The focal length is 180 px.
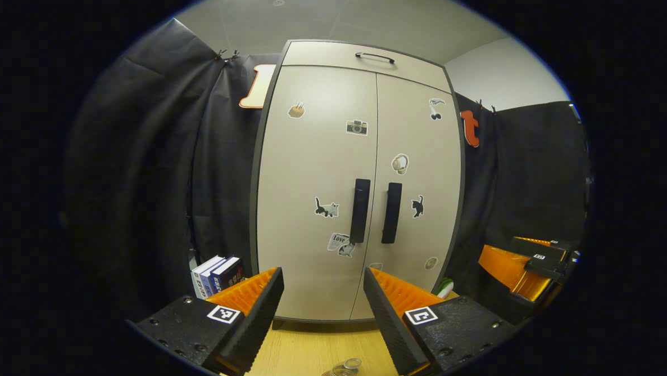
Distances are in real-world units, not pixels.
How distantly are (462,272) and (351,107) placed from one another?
48.84 inches

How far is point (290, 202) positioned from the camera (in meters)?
0.332

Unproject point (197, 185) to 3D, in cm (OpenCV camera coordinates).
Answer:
(-58.6, -1.6, 61.5)

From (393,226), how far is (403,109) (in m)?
0.289

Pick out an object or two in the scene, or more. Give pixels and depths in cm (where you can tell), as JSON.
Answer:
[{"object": "cabinet", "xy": [273, 171], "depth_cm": 32.6}, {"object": "table", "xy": [304, 352]}]

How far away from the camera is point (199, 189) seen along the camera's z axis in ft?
2.041

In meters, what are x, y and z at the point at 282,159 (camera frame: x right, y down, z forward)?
(-0.097, -0.062, 0.327)

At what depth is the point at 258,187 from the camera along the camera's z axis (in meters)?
0.325

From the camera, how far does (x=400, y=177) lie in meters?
0.352

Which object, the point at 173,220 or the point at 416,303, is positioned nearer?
the point at 416,303

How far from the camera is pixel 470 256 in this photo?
828 millimetres

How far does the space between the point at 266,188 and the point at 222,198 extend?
20.41 inches

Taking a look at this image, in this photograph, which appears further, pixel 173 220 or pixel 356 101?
pixel 173 220

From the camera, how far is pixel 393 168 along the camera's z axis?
34.9 cm

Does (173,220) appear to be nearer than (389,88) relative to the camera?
No

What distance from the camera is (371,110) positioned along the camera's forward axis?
0.341 m

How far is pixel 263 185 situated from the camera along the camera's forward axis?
32.5 cm

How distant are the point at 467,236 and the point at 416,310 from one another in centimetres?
109.5
